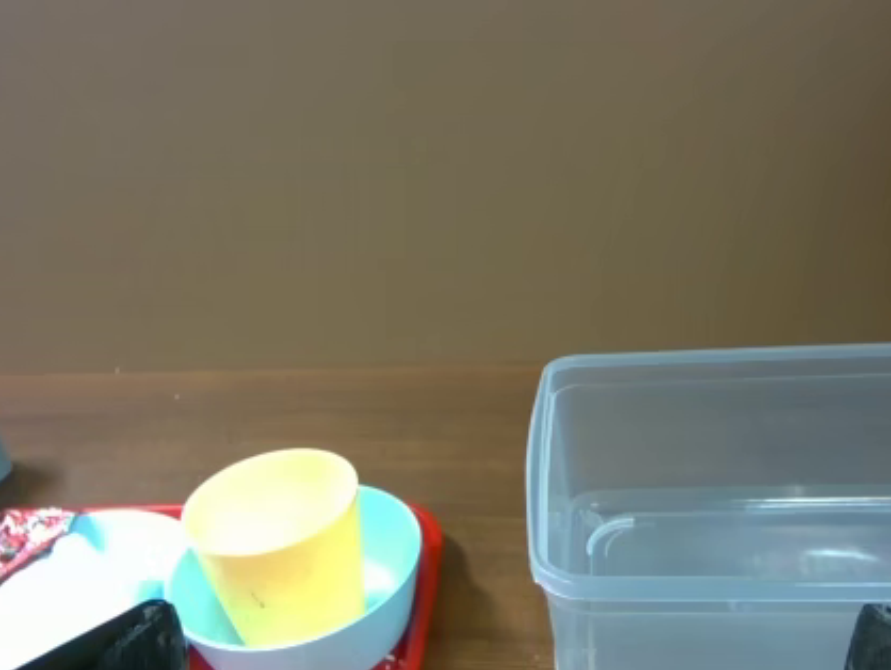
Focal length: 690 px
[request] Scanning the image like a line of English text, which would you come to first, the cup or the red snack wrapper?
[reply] The red snack wrapper
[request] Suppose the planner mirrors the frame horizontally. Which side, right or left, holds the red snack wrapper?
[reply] Right
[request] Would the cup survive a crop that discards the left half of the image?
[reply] No
